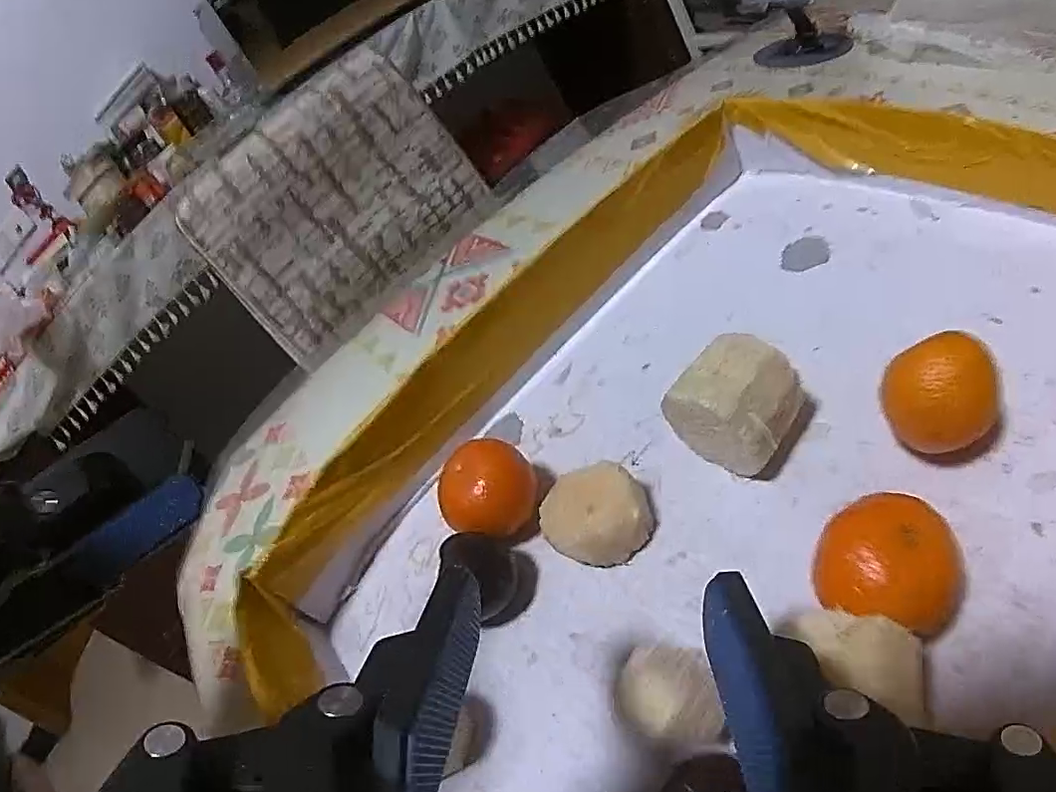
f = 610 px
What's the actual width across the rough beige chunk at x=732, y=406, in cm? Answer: 3.5 cm.
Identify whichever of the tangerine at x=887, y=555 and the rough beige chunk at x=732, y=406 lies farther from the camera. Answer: The rough beige chunk.
